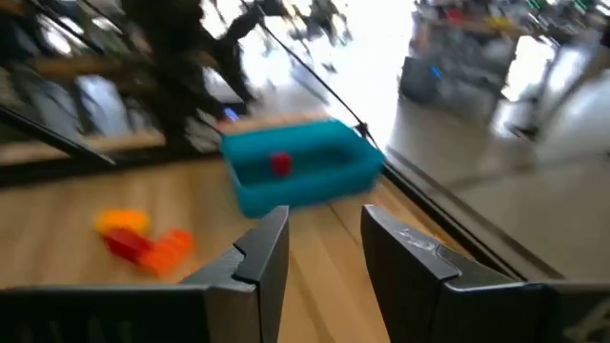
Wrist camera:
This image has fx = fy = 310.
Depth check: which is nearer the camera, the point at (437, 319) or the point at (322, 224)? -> the point at (437, 319)
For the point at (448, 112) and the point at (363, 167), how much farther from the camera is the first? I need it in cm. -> 269.5cm
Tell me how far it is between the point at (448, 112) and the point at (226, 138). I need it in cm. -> 313.1cm
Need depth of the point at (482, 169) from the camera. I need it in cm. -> 226.3cm
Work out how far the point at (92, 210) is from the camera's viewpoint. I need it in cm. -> 49.8cm
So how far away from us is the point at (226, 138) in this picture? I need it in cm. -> 58.5cm
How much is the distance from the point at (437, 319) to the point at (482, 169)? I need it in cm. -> 254.9cm
